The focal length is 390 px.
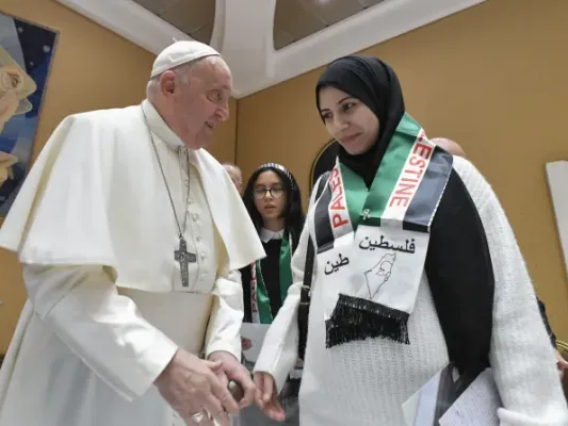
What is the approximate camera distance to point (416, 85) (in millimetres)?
3137

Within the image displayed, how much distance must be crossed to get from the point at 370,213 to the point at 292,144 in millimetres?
2961

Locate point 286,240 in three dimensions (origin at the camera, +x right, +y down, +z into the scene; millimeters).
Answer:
(12, 150, 2172)

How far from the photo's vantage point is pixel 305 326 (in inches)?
41.4

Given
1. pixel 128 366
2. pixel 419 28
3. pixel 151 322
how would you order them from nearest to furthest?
pixel 128 366 < pixel 151 322 < pixel 419 28

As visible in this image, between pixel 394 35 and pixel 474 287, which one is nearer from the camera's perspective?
pixel 474 287

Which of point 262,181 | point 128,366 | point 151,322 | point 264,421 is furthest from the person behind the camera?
point 262,181

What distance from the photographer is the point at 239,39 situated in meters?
3.89

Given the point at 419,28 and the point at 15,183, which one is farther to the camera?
the point at 419,28

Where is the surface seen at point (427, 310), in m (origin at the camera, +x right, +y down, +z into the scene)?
(0.30, 0.21, 0.82)

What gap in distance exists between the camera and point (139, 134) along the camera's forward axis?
111 centimetres

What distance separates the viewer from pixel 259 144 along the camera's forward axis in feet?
13.4

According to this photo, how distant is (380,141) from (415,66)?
253 centimetres

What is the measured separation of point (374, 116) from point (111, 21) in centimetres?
307

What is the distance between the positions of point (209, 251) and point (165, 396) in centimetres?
45

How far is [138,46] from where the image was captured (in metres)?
3.53

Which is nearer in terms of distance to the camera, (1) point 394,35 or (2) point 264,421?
(2) point 264,421

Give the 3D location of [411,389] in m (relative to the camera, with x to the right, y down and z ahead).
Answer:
(0.26, 0.35, 0.79)

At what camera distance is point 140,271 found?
92 cm

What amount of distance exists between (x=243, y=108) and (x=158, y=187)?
3.46m

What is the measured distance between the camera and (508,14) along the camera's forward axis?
9.28 feet

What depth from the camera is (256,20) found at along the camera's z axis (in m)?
3.76

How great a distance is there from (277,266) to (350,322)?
1253 millimetres
